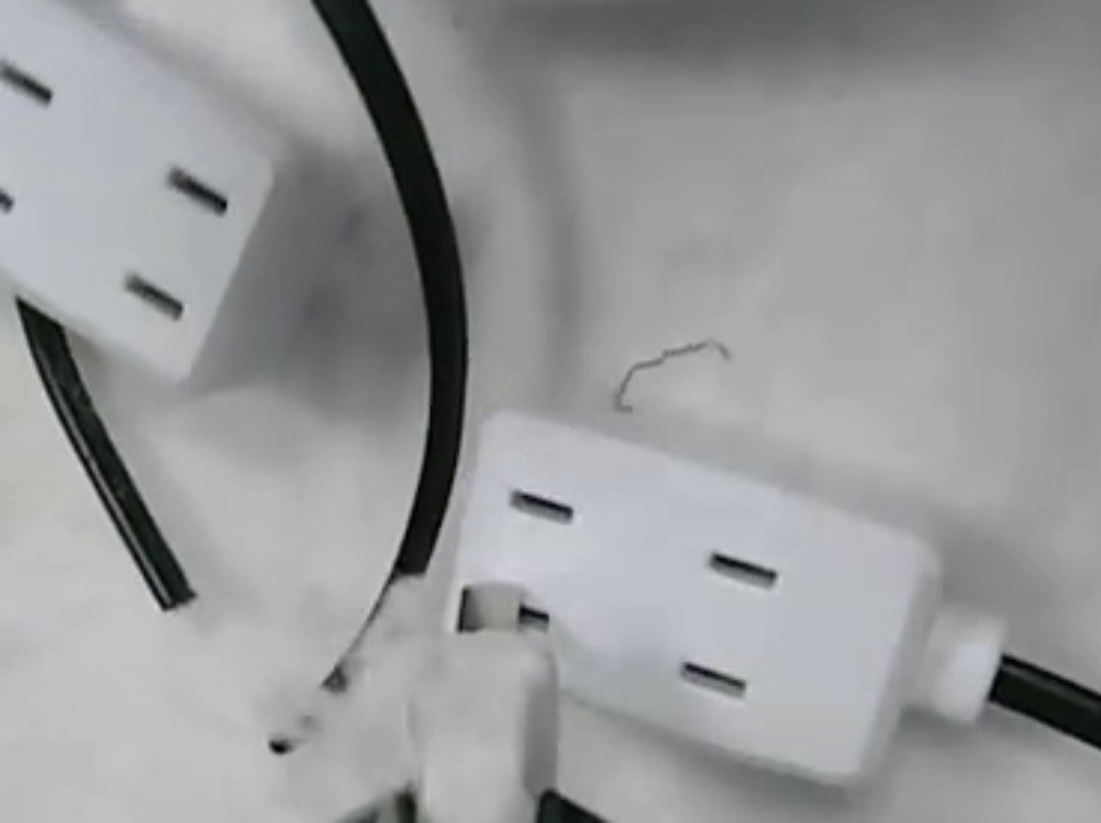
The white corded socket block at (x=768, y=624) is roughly 2.9 cm across.
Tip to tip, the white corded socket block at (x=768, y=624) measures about 5.8 cm.
